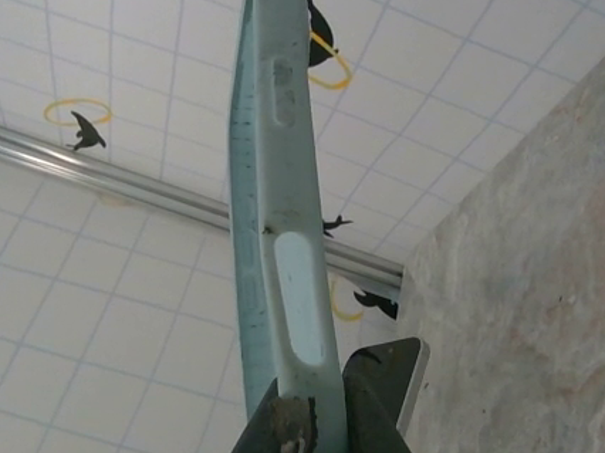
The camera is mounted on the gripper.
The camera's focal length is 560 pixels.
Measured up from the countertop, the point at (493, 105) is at 4.1 cm.
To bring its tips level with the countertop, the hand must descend 22.5 cm.
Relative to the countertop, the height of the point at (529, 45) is 5.3 cm.
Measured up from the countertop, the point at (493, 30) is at 8.8 cm.
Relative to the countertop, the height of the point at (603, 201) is 0.0 cm.
